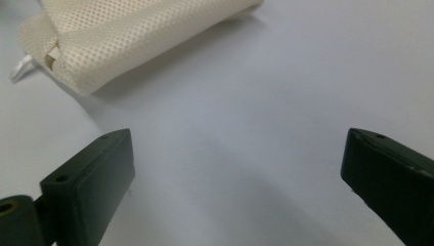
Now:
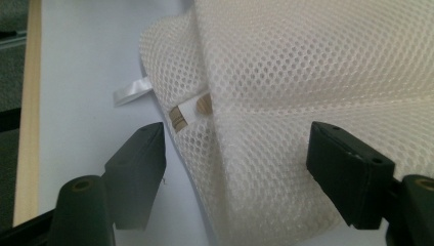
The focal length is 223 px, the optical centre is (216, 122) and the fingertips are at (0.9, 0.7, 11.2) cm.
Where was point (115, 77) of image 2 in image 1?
[8, 69]
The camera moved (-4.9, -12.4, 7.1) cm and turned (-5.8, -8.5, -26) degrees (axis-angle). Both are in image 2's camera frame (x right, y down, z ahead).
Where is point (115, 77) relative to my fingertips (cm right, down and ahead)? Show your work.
Same point in image 1: (8, 69)
Lens distortion: small
With the camera's turn undone = (8, 69) rotated by (5.8, 8.5, 26) degrees = (98, -23)
Parallax in y = -23 - 77 = -100 px
Pixels from centre = -23 - 122 = -145 px
Depth = (focal length × move down - pixels from centre × move ahead) / parallax = (223 × (-12.4) - (-145) × 7.1) / (-100) = (-2765.2 - (-1029.5)) / (-100) = -1735.7 / (-100) = 17.4 cm
Right of the camera = (x - centre x) × depth / focal length = (115 - 216) × 17.4 / 223 = -7.9 cm
Down from the camera = (y - centre y) × depth / focal length = (77 - 122) × 17.4 / 223 = -3.5 cm
Offset = (right, down, depth) - fingertips = (-7.9, -3.5, 17.4) - (0.9, 0.7, 11.2) = (-8.8, -4.2, 6.2) cm
Between the fingers? no
